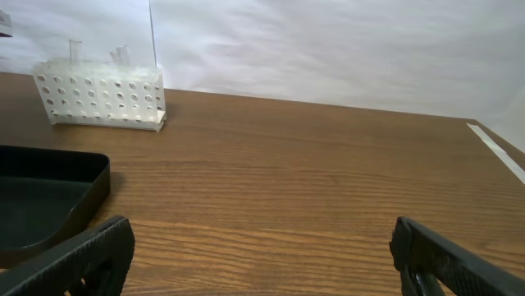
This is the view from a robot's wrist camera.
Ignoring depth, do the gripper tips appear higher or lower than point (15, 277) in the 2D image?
higher
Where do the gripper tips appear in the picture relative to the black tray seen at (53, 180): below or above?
below
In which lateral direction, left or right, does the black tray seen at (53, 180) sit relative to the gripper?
left
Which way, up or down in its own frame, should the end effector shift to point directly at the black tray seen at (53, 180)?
down
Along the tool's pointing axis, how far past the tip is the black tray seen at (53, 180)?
7.9 inches
